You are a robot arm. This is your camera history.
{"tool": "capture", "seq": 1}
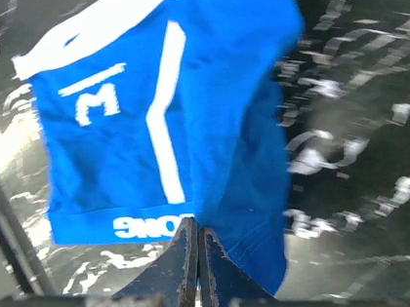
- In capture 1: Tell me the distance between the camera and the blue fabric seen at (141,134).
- 11.6 in
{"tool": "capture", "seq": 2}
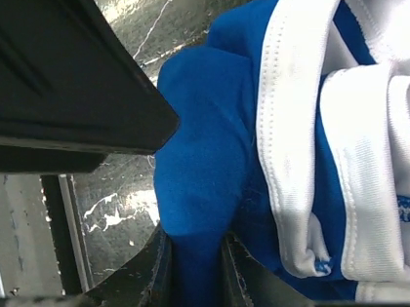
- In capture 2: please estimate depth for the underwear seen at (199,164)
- 4.7 in
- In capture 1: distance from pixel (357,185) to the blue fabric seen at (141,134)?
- 6.2 in
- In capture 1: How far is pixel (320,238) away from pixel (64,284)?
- 9.1 in
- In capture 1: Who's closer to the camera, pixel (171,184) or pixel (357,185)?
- pixel (357,185)
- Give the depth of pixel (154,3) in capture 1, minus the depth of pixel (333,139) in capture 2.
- 7.0 in
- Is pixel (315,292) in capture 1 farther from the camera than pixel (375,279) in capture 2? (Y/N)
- Y
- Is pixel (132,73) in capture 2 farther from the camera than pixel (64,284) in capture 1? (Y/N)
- N
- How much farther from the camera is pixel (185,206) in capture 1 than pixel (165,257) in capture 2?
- 6.7 in
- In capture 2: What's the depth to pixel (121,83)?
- 3.9 in
